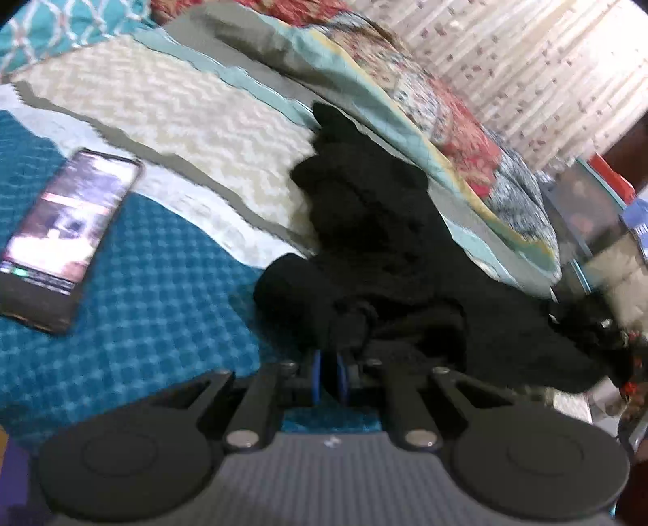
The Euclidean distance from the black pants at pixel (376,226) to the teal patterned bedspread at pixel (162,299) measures 17.7 centimetres.
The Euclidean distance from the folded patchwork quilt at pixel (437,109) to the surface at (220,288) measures 70.0 centimetres.
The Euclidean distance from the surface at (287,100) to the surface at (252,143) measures 23.3 centimetres.
